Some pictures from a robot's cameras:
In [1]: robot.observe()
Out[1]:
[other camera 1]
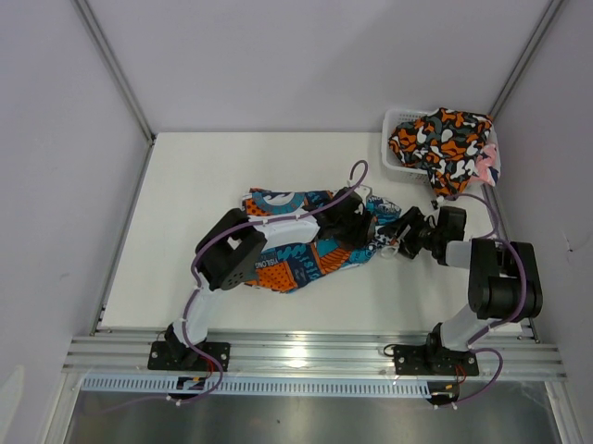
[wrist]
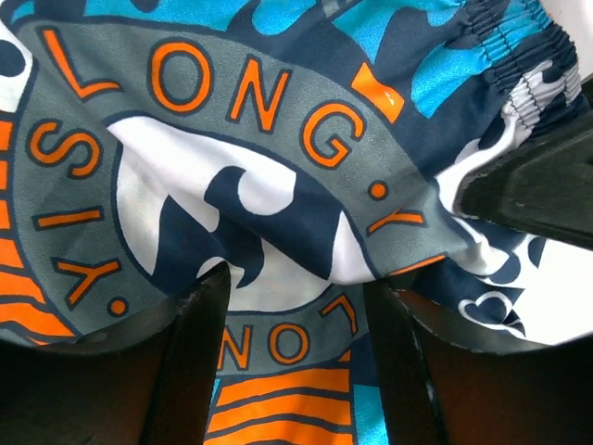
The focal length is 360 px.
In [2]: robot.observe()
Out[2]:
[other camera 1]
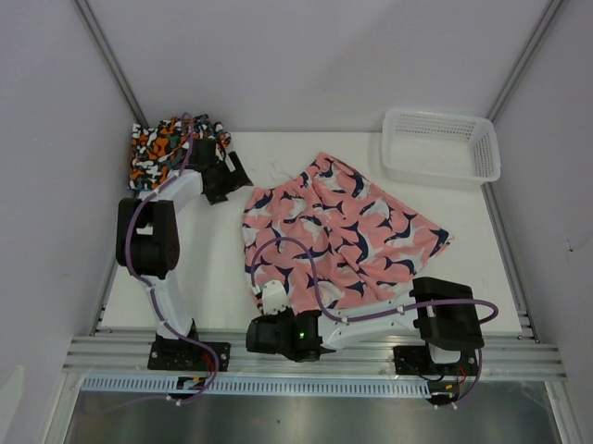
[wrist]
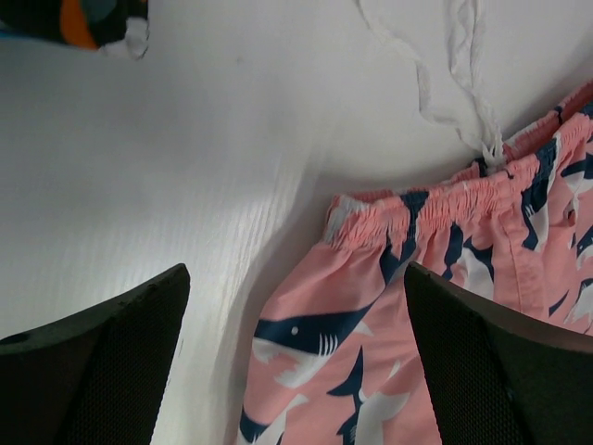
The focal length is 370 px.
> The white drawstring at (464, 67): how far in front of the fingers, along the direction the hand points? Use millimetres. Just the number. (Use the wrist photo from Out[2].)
127
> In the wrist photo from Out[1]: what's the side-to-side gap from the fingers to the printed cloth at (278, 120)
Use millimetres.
left 6
